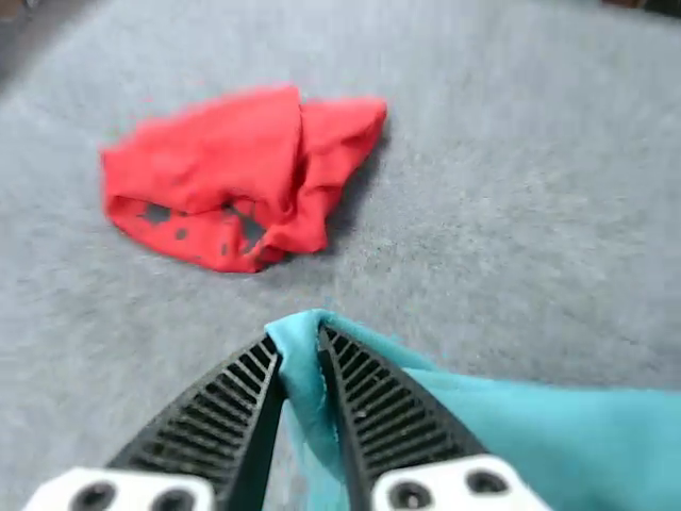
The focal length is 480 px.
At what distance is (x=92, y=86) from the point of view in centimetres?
43.9

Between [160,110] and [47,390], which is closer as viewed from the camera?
[47,390]

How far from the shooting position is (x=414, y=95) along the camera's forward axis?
402 millimetres

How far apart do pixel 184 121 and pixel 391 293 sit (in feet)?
0.677

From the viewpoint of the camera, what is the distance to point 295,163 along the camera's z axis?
1.060ft

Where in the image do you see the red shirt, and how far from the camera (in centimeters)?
(241, 176), 32.7 centimeters

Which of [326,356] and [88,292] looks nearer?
[326,356]

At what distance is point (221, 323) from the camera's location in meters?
0.336

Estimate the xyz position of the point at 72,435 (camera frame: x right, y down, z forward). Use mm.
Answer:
(-166, 119, 315)

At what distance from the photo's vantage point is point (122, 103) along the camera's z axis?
1.401 feet

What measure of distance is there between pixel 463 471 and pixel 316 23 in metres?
0.442

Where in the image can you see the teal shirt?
(532, 438)

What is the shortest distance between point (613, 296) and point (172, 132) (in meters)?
0.334

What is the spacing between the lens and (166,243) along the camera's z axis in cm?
35.1

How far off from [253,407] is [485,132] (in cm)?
33.7

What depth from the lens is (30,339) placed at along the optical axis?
346 millimetres

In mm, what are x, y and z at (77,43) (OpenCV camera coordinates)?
(-240, -199, 464)

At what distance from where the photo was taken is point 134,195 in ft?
1.164

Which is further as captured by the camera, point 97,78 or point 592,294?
point 97,78
